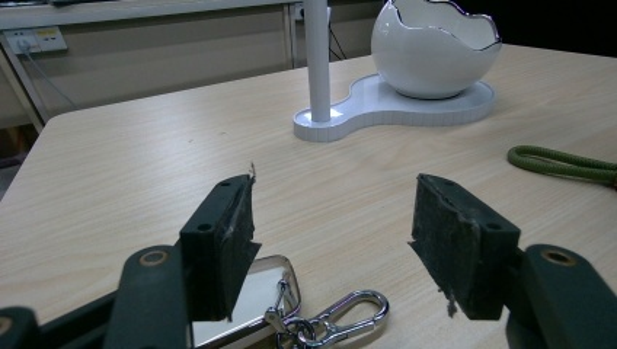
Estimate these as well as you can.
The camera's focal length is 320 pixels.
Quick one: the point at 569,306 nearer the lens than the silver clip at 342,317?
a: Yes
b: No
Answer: a
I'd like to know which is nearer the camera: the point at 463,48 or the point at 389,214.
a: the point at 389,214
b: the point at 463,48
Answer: a
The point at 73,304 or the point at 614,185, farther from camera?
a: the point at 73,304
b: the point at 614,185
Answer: b
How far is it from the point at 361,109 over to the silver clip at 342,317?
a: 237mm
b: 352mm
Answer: a
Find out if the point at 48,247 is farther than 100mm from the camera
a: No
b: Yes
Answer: b
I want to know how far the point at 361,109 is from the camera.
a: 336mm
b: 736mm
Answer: a
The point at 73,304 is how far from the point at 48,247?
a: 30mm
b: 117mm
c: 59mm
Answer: c
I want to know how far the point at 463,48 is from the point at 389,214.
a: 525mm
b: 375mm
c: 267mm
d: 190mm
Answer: d
